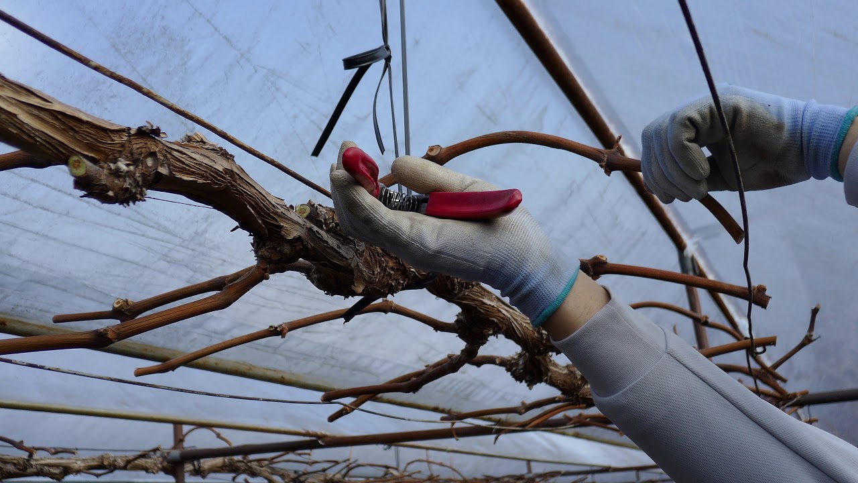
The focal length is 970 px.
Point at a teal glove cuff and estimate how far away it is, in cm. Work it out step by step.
Position in the image: (556, 301)
Edges: (535, 327), (580, 268)
Span in the image = √((580 − 535)² + (327 − 268)²) = 74 px
Physical span ≈ 5.5 cm
Depth = focal length × physical span ÷ span in the image = 970 × 5.5 ÷ 74 = 72.1 cm
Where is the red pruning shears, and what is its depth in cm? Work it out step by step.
Position in the image: (432, 199)
Edges: (342, 165), (511, 211)
Span in the image = √((511 − 342)² + (211 − 165)²) = 175 px
Physical span ≈ 13.3 cm
Depth = focal length × physical span ÷ span in the image = 970 × 13.3 ÷ 175 = 73.7 cm
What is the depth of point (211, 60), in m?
1.115
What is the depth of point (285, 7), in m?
1.150
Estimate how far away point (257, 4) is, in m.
1.121
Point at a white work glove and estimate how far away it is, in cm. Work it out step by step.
Position in the image: (457, 241)
Edges: (330, 179), (570, 287)
Span in the image = √((570 − 330)² + (287 − 179)²) = 263 px
Physical span ≈ 19.8 cm
Depth = focal length × physical span ÷ span in the image = 970 × 19.8 ÷ 263 = 73.0 cm
